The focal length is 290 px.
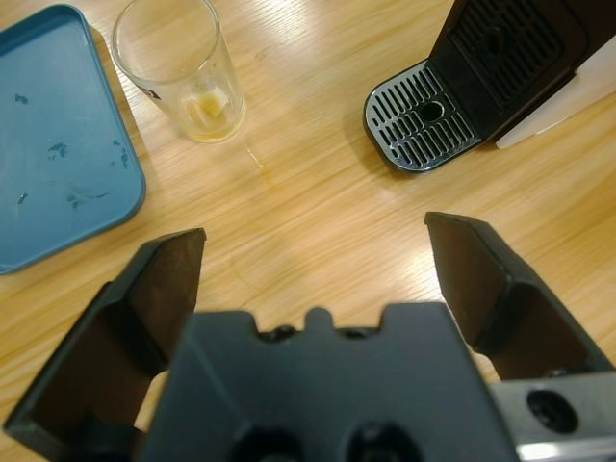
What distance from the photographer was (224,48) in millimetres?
190

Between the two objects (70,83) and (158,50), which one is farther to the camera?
(70,83)

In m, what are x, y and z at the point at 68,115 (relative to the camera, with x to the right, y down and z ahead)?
(-0.226, -0.123, 0.258)

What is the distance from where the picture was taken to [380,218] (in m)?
0.247

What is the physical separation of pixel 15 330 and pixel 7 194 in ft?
0.402

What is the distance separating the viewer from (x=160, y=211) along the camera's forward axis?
24.9cm

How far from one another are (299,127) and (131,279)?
0.217 metres

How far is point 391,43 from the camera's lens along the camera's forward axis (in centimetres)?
26.4

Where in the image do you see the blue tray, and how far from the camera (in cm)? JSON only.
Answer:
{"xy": [59, 153], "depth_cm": 25.4}

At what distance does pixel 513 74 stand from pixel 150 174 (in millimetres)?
283

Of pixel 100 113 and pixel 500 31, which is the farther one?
pixel 100 113

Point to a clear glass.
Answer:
(178, 63)

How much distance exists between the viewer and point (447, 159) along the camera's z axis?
228 millimetres

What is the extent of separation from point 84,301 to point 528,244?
38.2 cm

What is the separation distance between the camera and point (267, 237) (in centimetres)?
24.6

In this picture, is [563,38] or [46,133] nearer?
[563,38]

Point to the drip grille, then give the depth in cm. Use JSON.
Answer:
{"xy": [421, 118], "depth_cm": 23.1}

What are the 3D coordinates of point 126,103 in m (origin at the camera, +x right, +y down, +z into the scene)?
(-0.172, -0.134, 0.260)

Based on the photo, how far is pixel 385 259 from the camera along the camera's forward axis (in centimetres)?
24.3

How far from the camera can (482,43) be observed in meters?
0.183
